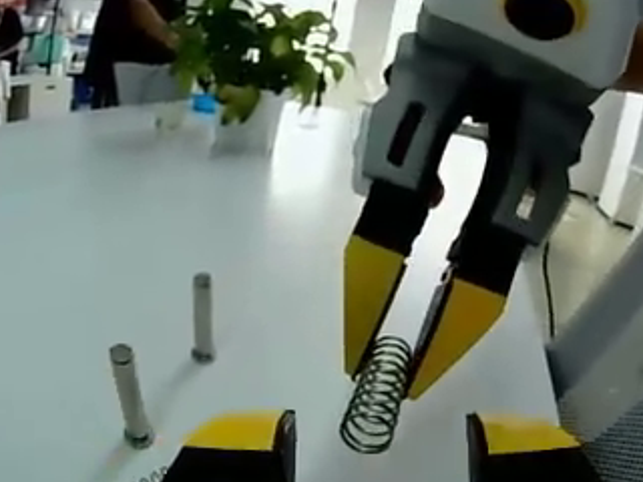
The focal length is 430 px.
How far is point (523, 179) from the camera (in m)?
0.146
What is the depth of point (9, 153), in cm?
56.3
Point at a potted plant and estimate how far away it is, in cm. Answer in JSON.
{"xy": [254, 55], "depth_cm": 71.2}
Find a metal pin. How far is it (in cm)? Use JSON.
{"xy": [137, 432], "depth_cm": 17.0}
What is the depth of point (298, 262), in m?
0.405
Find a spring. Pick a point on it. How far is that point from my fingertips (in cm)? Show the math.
Where the fingertips would meet: at (379, 430), depth ≈ 11.6 cm
Spring: at (382, 378), depth ≈ 13.5 cm
Forward = object depth - fingertip depth = 13.5 - 11.6 = 1.9 cm
Right of the fingertips ≈ 0.2 cm
Down from the fingertips ≈ -1.0 cm
Total distance = √(forward² + right² + down²) = √(1.9² + 0.2² + (-1.0)²) = 2.2 cm
